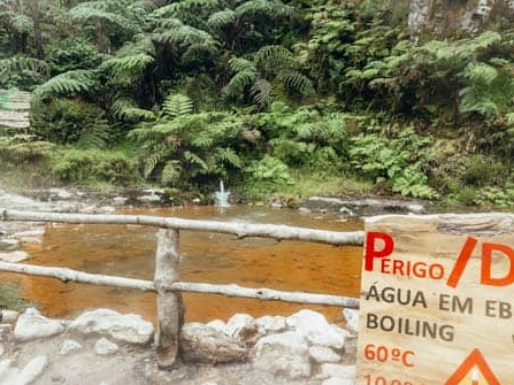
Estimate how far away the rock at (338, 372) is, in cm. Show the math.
Opposite edges: (320, 370), (356, 372)
Physical size ≈ 20.1 cm
Apparent size = √((356 - 320)² + (372 - 370)²) = 36 px
Focal length ≈ 410 px
Depth = focal length · physical size / apparent size = 410 · 20.1 / 36 = 228.9 cm
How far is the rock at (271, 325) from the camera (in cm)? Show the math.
Opposite edges: (257, 325), (286, 322)
Physical size ≈ 20.8 cm
Apparent size = √((286 - 257)² + (325 - 322)²) = 29 px
Depth = focal length · physical size / apparent size = 410 · 20.8 / 29 = 294.1 cm
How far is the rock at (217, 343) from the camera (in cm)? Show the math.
Opposite edges: (180, 341), (248, 349)
Physical size ≈ 39.9 cm
Apparent size = √((248 - 180)² + (349 - 341)²) = 68 px
Depth = focal length · physical size / apparent size = 410 · 39.9 / 68 = 240.6 cm
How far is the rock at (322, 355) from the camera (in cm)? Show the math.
Opposite edges: (308, 352), (341, 357)
Physical size ≈ 19.5 cm
Apparent size = √((341 - 308)² + (357 - 352)²) = 33 px
Depth = focal length · physical size / apparent size = 410 · 19.5 / 33 = 242.3 cm
